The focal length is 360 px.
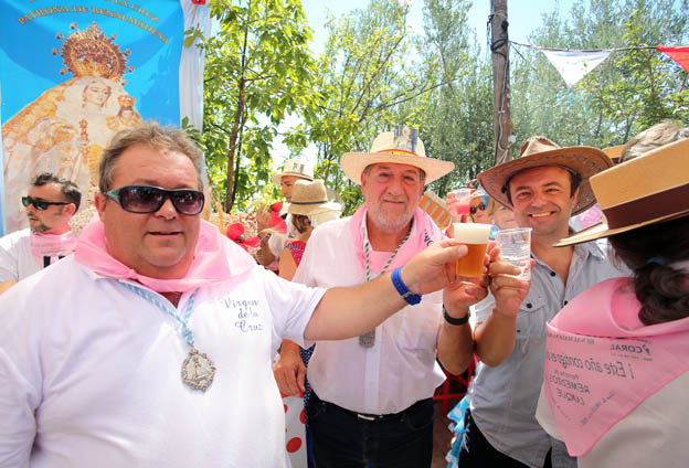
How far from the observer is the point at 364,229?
249 centimetres

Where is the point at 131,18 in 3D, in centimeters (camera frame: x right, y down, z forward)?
(-279, -283, 477)

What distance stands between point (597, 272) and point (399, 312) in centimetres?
119

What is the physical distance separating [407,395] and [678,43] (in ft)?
45.2

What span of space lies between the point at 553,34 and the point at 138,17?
1408 cm

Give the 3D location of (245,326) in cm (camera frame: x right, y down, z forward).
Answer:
(-43, 40, 157)

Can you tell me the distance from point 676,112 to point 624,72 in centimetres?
239

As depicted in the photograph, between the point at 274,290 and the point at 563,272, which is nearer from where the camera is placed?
the point at 274,290

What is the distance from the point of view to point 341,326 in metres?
1.79

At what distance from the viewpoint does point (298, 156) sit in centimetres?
1048

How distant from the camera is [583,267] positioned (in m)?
2.16

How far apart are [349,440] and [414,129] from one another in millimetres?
2084

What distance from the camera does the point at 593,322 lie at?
4.05 ft

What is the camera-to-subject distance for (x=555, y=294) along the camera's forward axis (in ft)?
7.00

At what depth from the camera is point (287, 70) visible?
5219 mm

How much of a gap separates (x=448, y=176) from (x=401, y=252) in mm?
13859

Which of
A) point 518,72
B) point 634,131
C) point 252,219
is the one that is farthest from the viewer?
point 518,72

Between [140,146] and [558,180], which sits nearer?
[140,146]

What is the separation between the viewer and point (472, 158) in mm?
15250

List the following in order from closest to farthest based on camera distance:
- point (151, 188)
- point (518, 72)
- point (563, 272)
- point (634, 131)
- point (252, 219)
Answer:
point (151, 188) < point (563, 272) < point (252, 219) < point (634, 131) < point (518, 72)

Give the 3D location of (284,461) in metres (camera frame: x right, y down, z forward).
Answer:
(-0.25, 0.96, 1.52)

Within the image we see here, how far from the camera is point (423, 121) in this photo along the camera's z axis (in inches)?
590

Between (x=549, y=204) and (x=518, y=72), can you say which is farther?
(x=518, y=72)
